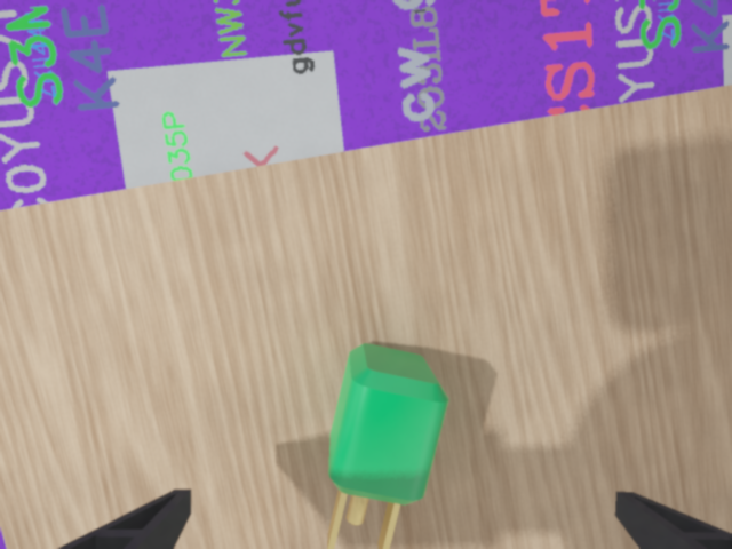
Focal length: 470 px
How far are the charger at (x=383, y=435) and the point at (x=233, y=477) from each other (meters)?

I'd say 0.055 metres.

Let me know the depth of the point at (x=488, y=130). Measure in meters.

Its depth is about 0.124 metres.

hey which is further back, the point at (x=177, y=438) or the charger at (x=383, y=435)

Looks like the point at (x=177, y=438).

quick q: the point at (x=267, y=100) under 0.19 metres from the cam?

Yes.

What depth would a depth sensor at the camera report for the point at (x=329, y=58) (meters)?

The depth is 0.121 metres.

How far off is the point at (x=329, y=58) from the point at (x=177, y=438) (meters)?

roughly 0.109 metres

